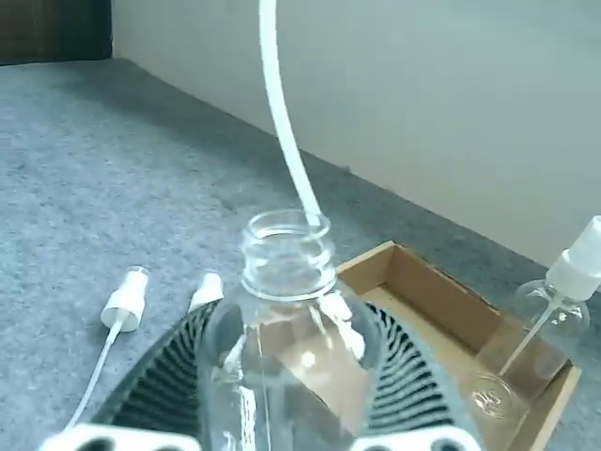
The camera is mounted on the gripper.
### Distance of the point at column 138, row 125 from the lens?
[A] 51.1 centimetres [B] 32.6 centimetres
[A]

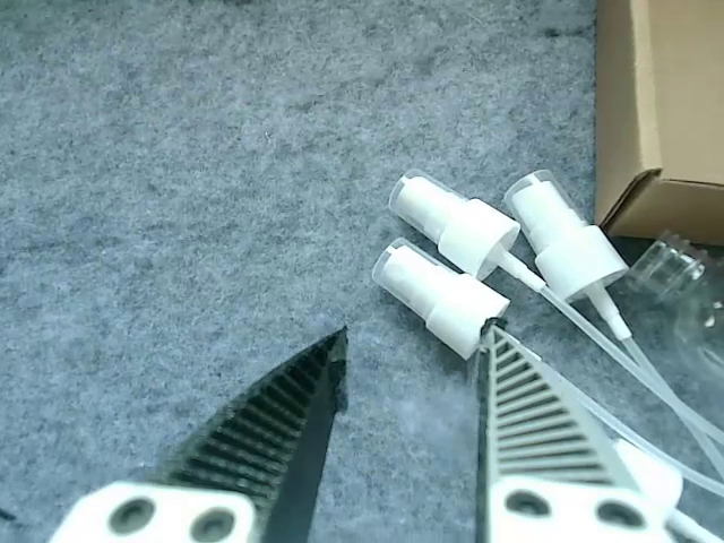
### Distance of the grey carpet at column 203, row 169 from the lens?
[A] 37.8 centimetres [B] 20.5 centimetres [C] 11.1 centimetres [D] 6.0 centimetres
[B]

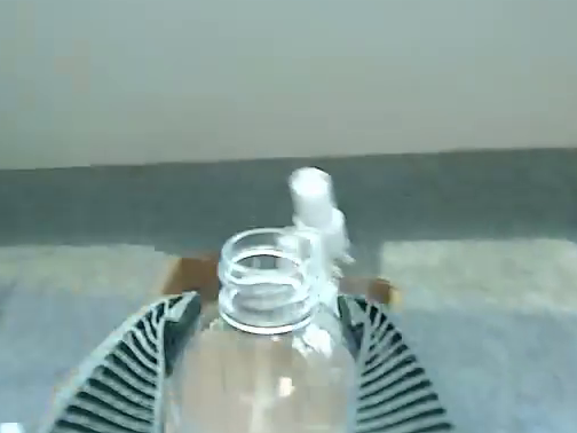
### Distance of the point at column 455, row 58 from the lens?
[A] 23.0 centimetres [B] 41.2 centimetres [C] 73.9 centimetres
[B]

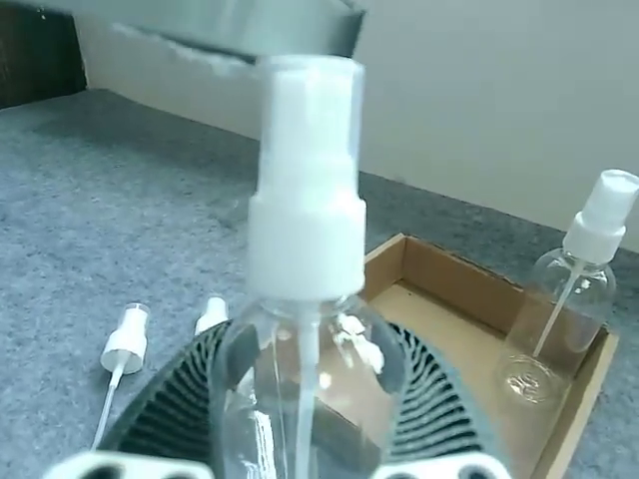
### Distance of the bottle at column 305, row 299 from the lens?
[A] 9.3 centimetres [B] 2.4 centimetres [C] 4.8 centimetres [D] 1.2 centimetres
[A]

